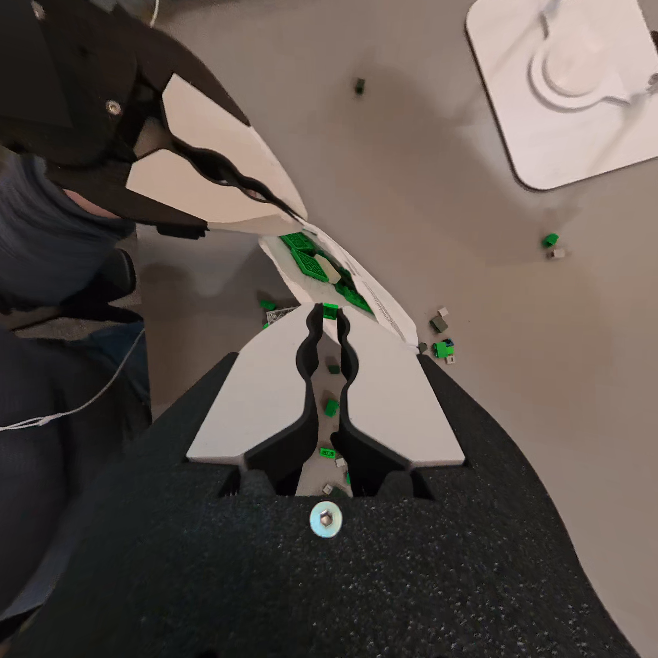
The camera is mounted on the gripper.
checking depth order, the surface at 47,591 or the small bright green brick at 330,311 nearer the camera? The small bright green brick at 330,311.
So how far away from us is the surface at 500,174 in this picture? Roughly 29.8 centimeters.
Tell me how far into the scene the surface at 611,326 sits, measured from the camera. Roughly 28.3 centimeters.
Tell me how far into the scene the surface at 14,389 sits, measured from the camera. Roughly 26.3 centimeters.
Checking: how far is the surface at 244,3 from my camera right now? Roughly 32.8 centimeters.
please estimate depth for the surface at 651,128 Roughly 28.3 centimeters.
